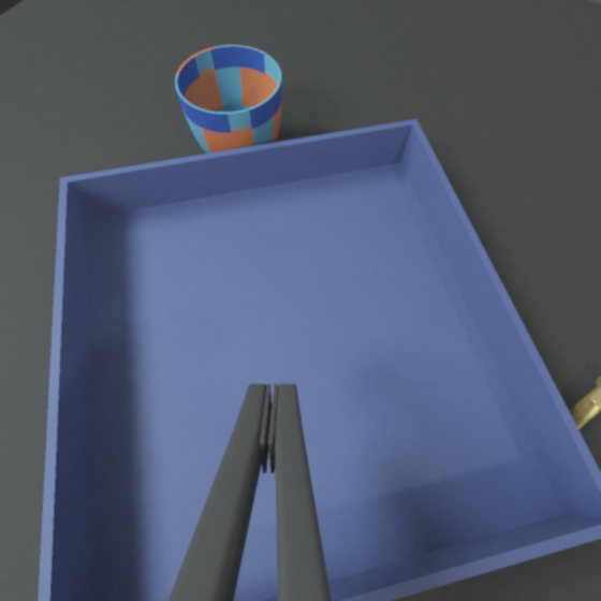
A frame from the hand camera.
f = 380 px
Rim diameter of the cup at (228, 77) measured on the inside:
0.055 m
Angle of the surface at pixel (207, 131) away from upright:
3 deg
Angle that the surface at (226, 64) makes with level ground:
88 deg
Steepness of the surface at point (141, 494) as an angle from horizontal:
0 deg
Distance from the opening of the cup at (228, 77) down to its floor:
0.043 m
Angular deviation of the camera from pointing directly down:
26 deg
